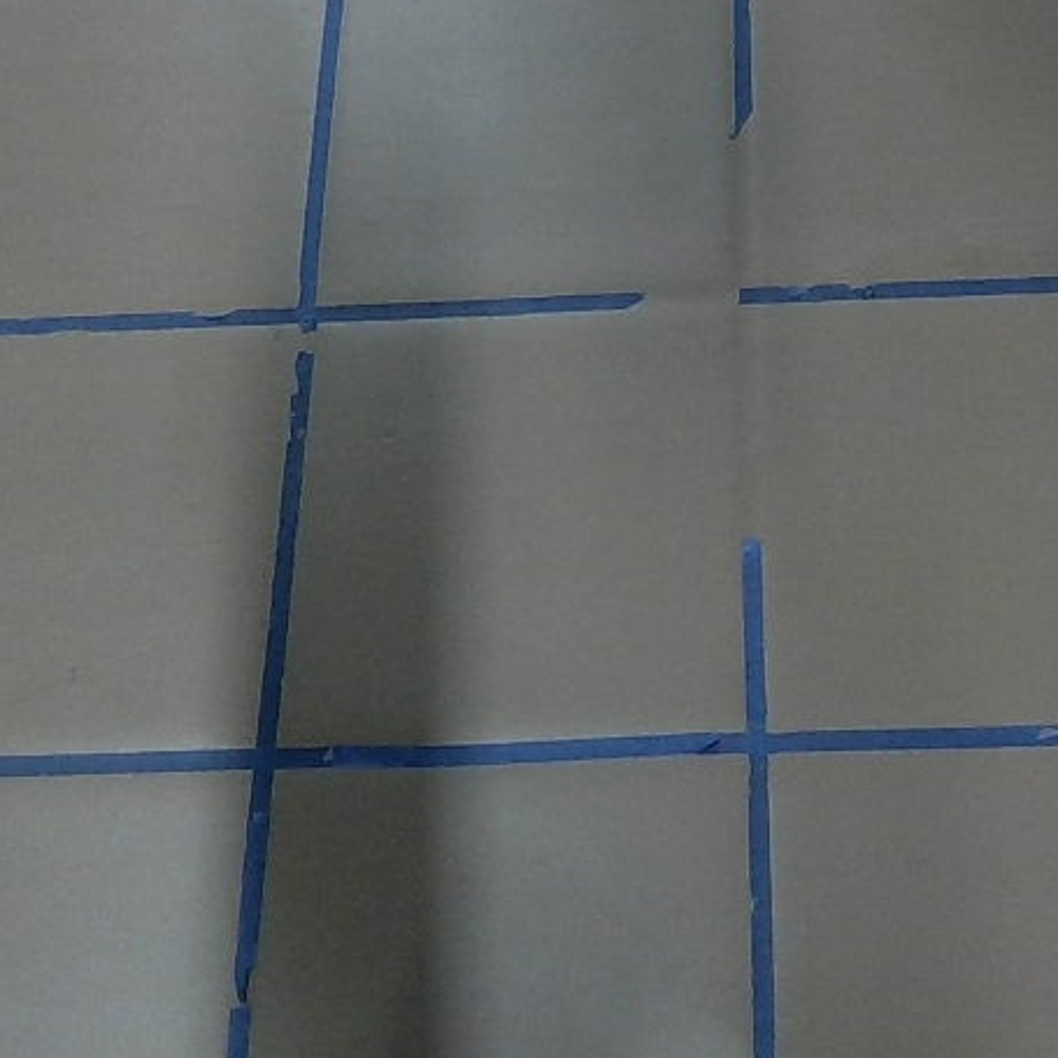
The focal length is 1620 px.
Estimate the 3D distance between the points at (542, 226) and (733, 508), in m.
0.196
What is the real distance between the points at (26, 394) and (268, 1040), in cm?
36.3
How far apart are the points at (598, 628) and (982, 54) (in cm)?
39.6
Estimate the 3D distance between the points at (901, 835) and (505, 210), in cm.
39.6
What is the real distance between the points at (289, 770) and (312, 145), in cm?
35.5
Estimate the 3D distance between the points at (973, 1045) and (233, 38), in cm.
68.7
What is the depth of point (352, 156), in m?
0.938
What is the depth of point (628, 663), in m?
0.804
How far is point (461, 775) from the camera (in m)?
0.786
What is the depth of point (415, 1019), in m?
0.744
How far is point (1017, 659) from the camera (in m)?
0.797
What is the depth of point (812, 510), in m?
0.832
